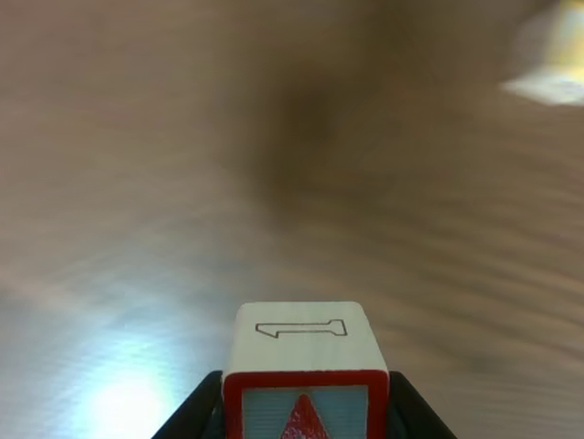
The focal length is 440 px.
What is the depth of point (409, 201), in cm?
20.1
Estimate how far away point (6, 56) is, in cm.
17.4
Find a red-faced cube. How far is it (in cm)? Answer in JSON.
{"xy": [306, 375], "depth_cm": 7.5}
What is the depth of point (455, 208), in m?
0.20
